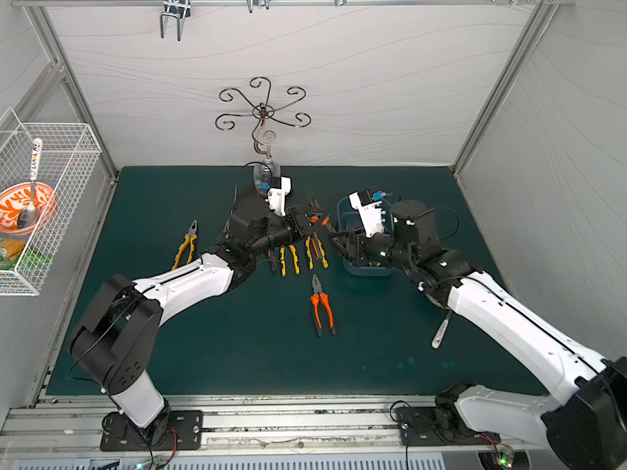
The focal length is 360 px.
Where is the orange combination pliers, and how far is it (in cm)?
(317, 295), 93.1 cm
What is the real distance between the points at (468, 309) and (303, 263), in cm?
51.8
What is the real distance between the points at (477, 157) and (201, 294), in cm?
104.5
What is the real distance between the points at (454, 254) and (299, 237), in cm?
27.3
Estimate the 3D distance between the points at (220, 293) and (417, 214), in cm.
35.7
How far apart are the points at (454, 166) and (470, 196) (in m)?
0.11
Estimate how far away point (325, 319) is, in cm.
90.7
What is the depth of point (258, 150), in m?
1.01
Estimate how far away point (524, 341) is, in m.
0.47
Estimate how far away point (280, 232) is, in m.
0.73
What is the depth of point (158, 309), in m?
0.47
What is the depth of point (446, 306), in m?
0.57
